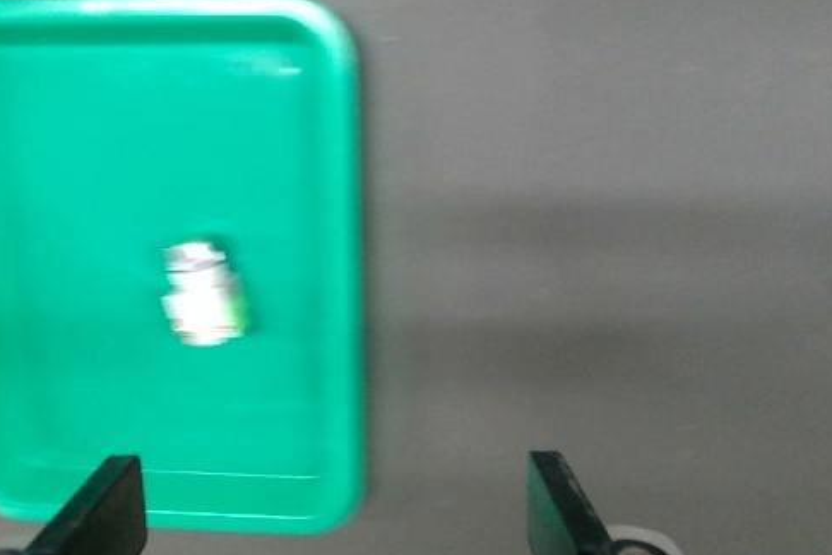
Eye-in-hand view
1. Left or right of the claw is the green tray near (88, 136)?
left
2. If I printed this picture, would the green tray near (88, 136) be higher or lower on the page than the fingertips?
higher
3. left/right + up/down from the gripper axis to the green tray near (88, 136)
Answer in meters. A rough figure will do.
0.17m to the left and 0.11m up
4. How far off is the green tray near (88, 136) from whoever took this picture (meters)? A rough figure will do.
about 0.40m
